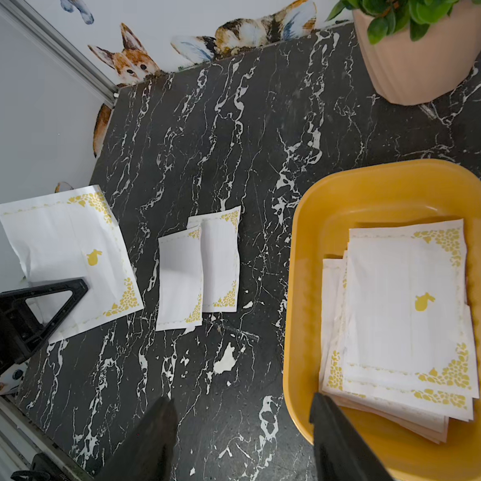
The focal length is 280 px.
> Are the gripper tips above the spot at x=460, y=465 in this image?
yes
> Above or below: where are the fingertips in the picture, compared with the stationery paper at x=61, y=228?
below
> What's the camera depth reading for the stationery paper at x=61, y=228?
29.2 centimetres
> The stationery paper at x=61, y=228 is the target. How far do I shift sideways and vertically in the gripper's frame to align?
19.5 centimetres to the left, then 2.2 centimetres down
